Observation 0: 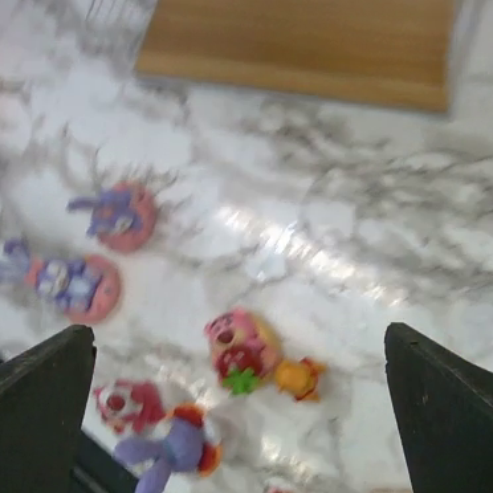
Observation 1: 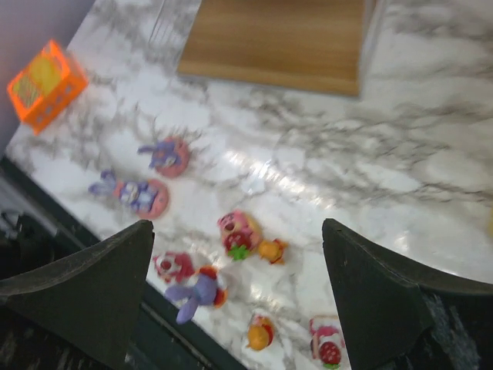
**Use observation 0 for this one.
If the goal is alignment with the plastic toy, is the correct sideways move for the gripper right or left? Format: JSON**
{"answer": "left"}

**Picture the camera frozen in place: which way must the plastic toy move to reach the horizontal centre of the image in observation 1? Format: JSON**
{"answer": "right"}

